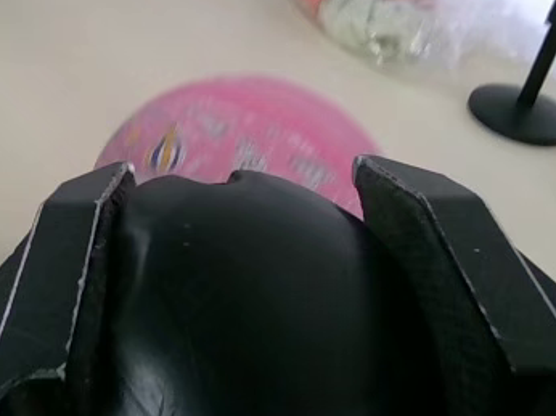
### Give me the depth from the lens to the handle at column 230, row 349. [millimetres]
66 millimetres.

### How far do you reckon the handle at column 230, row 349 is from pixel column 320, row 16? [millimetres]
716 millimetres.

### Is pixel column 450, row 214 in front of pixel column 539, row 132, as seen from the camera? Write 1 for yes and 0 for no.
1

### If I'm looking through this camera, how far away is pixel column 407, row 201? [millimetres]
78 millimetres.

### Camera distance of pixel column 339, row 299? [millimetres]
72 millimetres.

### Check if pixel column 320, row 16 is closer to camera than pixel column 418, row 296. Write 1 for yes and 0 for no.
0

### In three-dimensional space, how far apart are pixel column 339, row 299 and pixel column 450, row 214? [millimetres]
16 millimetres.

